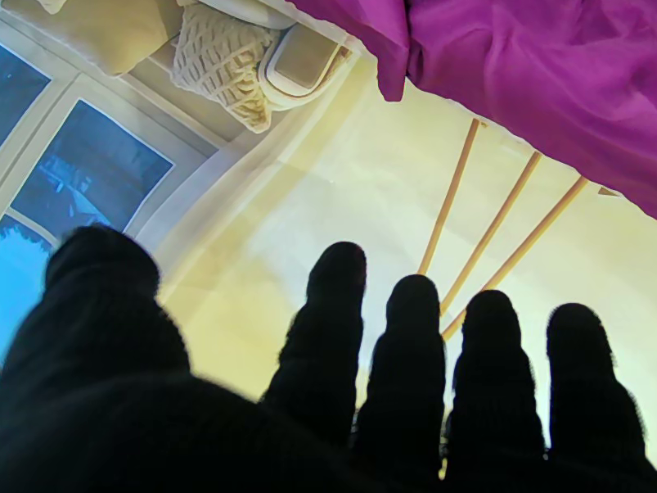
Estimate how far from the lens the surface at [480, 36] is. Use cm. 28.5
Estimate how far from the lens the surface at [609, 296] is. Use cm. 49.1
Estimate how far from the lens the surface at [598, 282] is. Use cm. 49.8
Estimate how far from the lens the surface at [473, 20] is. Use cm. 27.0
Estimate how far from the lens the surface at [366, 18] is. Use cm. 33.3
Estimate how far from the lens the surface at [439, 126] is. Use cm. 63.1
